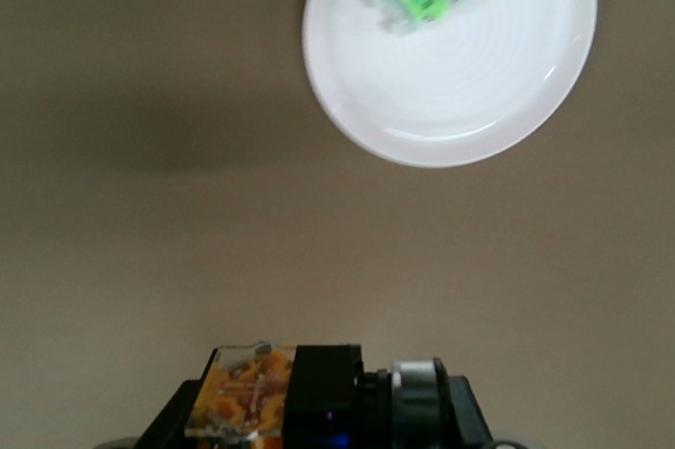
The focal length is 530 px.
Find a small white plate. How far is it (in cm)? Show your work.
Pixel: (445, 93)
Opposite edges: (304, 20), (594, 20)
Apparent span = 594 - 304 = 290 px
Real span ≈ 18.4 cm
Depth = focal length * real span / apparent span = 530 * 18.4 / 290 = 33.6 cm
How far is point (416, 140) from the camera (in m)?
0.384
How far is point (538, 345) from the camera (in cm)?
51.8
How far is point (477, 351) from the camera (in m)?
0.519
